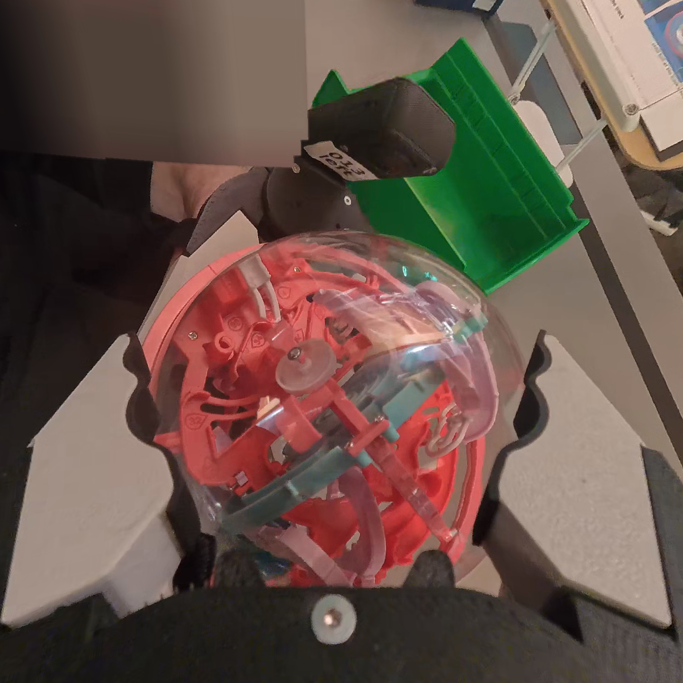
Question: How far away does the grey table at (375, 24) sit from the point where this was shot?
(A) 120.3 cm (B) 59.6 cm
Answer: B

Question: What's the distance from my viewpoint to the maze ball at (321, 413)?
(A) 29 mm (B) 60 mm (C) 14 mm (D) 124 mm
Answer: D

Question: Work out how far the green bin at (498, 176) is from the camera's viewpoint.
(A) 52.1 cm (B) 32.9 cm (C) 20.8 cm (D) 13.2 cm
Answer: A

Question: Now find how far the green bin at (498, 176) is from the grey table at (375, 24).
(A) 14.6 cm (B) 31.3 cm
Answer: B

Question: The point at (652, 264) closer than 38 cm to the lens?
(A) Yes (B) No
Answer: B

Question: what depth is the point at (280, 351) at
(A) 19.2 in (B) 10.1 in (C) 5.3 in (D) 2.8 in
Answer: C

